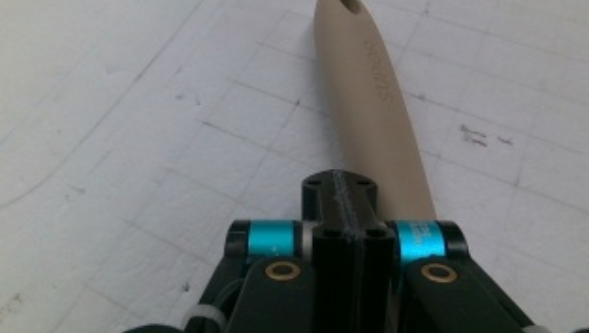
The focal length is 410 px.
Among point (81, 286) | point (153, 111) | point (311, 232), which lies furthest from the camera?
point (153, 111)

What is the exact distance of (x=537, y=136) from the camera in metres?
0.13

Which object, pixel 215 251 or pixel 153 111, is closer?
pixel 215 251

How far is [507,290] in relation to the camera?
0.10 metres

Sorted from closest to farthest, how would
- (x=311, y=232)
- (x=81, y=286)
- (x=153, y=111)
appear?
(x=311, y=232) < (x=81, y=286) < (x=153, y=111)

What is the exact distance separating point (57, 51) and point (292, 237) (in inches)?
5.15

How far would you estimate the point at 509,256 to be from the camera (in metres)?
0.11

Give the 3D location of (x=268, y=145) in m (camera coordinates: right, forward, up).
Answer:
(-0.008, 0.128, 0.006)

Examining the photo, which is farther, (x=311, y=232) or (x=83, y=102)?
(x=83, y=102)

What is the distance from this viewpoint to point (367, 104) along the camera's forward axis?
106 millimetres

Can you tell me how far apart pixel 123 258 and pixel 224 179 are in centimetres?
3.6

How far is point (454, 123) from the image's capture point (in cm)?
13.0

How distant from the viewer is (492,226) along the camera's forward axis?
0.365 ft

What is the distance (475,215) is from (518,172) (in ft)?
0.07

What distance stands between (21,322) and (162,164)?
0.06m

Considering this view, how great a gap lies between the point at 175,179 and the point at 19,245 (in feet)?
0.15

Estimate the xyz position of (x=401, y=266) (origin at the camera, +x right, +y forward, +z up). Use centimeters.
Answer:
(2.0, 7.4, -1.8)

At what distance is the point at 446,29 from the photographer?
0.15 m

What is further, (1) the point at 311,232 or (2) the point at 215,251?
(2) the point at 215,251

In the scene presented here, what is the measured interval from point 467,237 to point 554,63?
0.08 m

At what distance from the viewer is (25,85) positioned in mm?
146

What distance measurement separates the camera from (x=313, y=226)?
7.8 centimetres

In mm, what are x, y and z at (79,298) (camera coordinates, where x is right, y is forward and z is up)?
(-56, 105, -35)
